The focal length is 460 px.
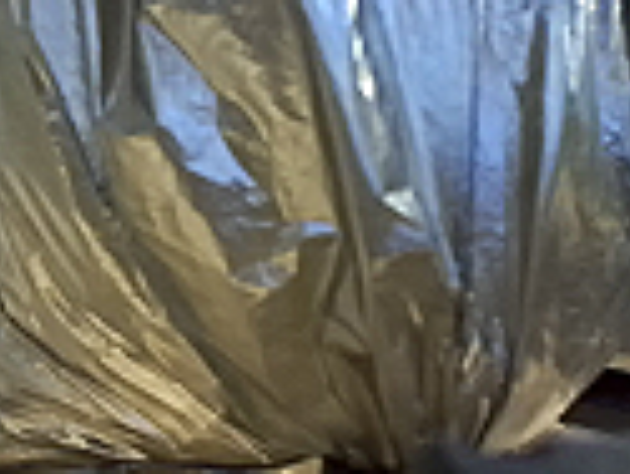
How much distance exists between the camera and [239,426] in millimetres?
136

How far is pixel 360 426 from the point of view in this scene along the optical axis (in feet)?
0.427

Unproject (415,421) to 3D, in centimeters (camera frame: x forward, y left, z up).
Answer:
(12.8, -2.8, -5.1)

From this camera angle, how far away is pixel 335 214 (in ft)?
0.401

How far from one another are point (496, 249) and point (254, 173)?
69mm

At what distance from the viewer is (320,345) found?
4.98 inches

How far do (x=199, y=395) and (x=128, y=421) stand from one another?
1.13 inches

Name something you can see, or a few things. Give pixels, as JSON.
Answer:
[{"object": "bag", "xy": [284, 239]}]

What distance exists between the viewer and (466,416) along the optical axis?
0.431ft

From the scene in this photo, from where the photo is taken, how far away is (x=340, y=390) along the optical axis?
0.129 metres

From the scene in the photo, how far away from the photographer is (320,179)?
0.400ft

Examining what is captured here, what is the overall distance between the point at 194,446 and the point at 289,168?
9.1 cm

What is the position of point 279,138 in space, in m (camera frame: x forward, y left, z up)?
(0.122, 0.010, 0.026)

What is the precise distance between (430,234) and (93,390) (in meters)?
0.115

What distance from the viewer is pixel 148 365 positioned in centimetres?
13.4
